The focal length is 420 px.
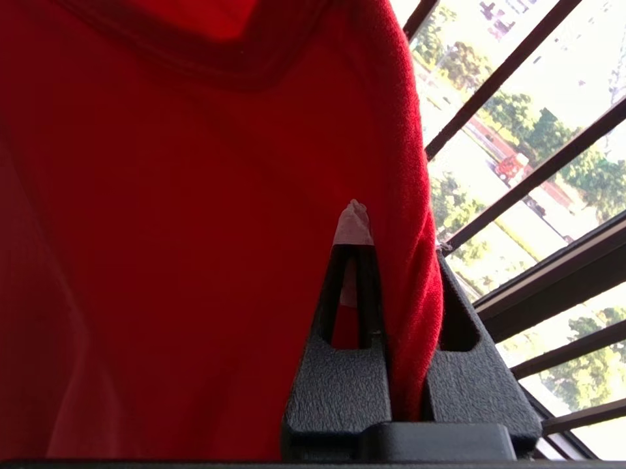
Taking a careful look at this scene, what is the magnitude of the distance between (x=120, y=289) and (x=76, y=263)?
2.0cm

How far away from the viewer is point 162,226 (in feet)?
0.56

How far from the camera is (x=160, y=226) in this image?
0.555ft

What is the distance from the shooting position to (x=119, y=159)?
170 mm

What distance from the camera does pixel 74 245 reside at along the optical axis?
17.5cm

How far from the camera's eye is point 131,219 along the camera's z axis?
170 millimetres

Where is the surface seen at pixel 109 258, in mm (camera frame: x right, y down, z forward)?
(-79, 10, 172)

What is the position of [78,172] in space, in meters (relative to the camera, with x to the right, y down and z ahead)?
(-0.091, -0.024, 0.172)

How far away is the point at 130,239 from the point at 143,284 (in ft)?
0.06

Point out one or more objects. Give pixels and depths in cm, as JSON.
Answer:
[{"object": "garment", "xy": [156, 228], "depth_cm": 16.9}]

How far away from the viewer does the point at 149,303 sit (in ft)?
0.56

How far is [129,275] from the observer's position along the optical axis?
6.78 inches

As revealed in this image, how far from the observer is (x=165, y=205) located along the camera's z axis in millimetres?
168
